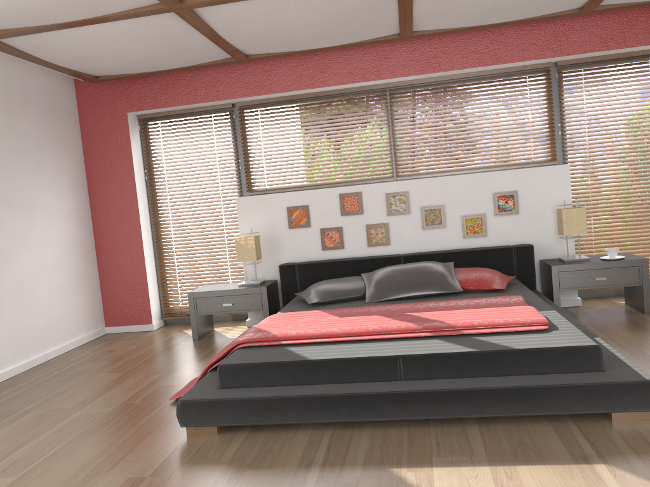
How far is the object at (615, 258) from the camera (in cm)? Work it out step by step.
Edges: (599, 258), (625, 257)
Real size: about 19.8 cm
Size in the image = sqrt((625 - 599)^2 + (258 - 257)^2) = 26 px
Focal length: about 560 px
Distance = focal length * real size / size in the image = 560 * 19.8 / 26 = 426.5 cm
